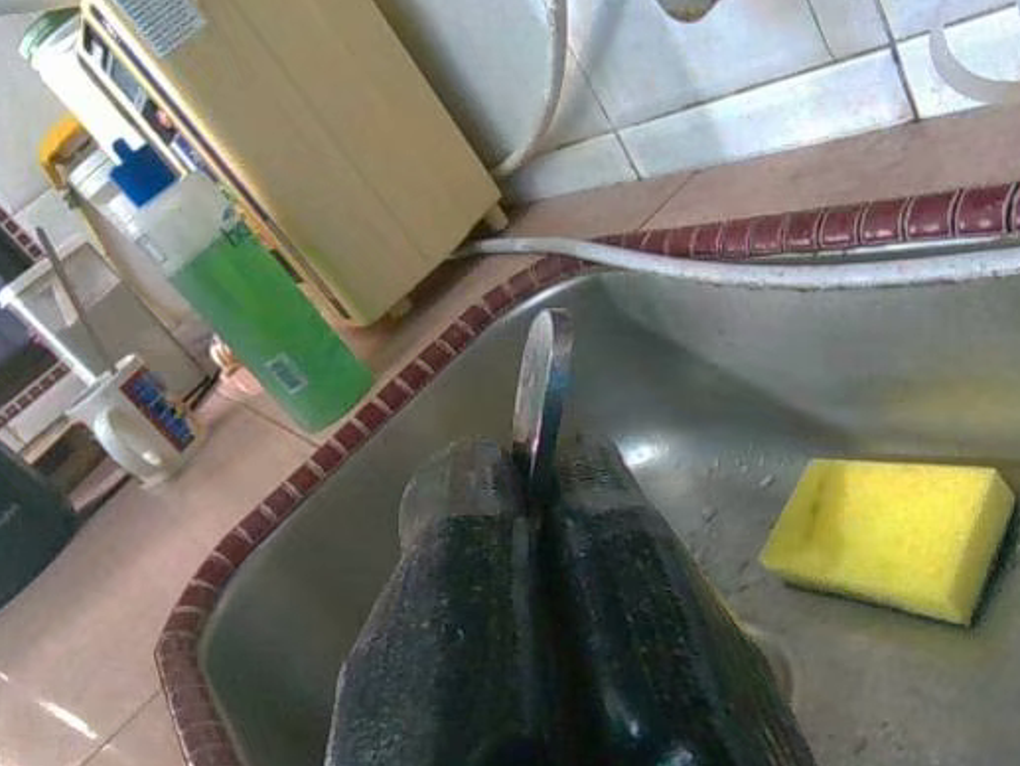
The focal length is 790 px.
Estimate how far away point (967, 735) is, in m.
0.303
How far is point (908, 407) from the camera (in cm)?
34.9
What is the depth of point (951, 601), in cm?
32.5
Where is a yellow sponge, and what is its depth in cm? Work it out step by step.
Location: (892, 534)
Edge pixels: (790, 501), (995, 551)
Size in the image = √((995 − 790)² + (551 − 501)²) = 211 px
True size ≈ 9.3 cm
Depth = focal length × true size ÷ size in the image = 790 × 9.3 ÷ 211 = 34.8 cm
